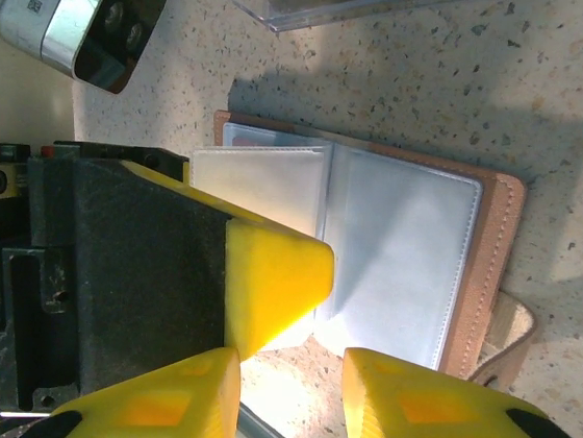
sensor-to-spot at pixel 209,13 distance (m):
0.217
lens-to-spot at pixel 251,383 distance (m):
0.268
point-to-point distance the spot at pixel 488,170–the spot at pixel 251,383 (m):
0.204
